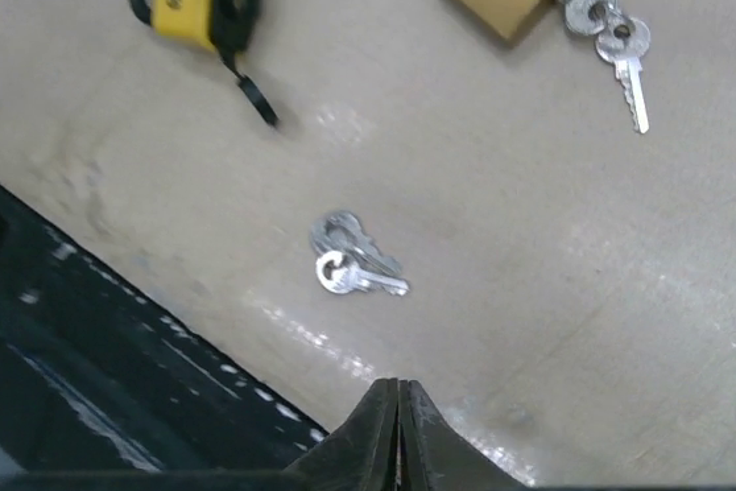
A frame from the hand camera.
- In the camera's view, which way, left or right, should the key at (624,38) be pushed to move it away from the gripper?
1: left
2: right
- 2
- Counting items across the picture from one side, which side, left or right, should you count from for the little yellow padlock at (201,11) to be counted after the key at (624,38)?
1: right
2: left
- 1
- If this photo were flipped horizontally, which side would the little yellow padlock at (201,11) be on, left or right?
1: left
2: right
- 2
